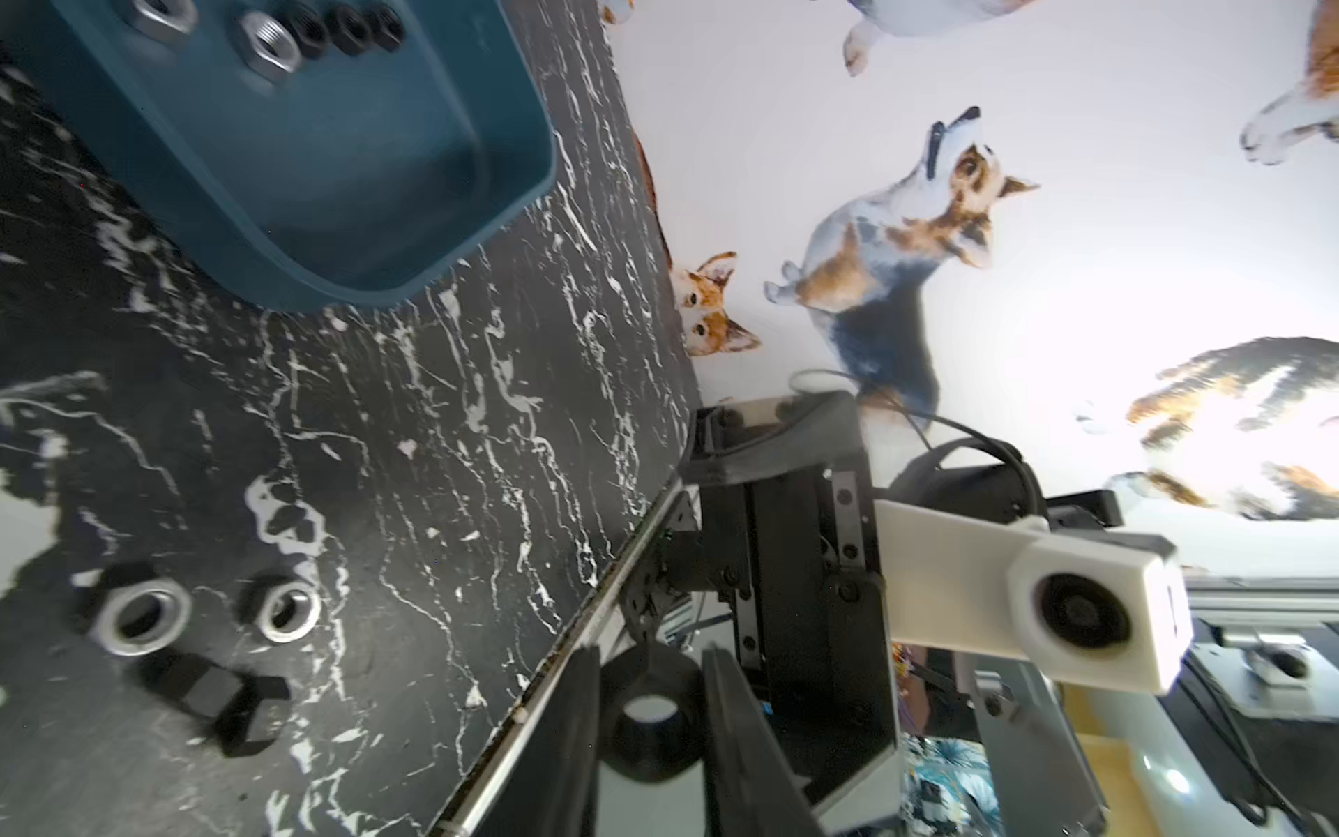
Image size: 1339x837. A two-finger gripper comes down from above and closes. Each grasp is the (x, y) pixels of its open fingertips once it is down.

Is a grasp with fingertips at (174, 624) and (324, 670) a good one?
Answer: No

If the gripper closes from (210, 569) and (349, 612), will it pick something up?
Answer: Yes

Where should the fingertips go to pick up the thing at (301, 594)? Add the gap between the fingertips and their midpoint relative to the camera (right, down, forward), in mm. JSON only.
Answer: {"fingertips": [[209, 603], [335, 617]], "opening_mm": 52, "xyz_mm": [-167, 84, 208]}

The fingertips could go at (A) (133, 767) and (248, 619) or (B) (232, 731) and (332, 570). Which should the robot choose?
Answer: A

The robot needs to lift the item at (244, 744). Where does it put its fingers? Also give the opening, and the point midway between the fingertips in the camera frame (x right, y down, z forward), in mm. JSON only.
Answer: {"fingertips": [[167, 770], [250, 639]], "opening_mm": 43, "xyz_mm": [-173, 107, 182]}

